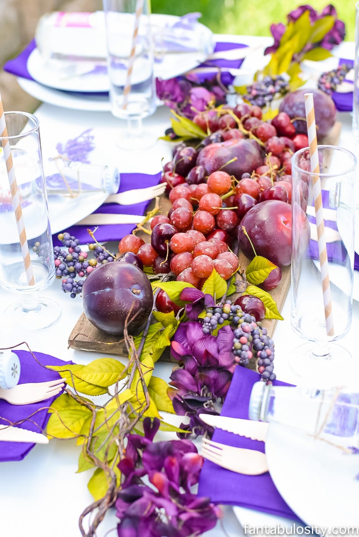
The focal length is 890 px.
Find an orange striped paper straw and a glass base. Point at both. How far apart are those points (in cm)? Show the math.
Orange striped paper straw: pixel (319, 211), depth ≈ 76.9 cm
Glass base: pixel (321, 364), depth ≈ 82.7 cm
Gap across the image ≈ 14.0 cm
Depth gap = 82.7 − 76.9 = 5.8 cm
Straight-line distance = √(gap across the image² + depth gap²) = √(14.0² + 5.8²) = 15.2 cm
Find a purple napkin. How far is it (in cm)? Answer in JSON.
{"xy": [225, 76], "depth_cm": 127.0}
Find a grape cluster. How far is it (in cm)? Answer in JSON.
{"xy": [244, 337], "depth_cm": 79.4}
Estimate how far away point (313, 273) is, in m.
0.798
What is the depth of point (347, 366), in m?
0.822
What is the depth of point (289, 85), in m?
1.242
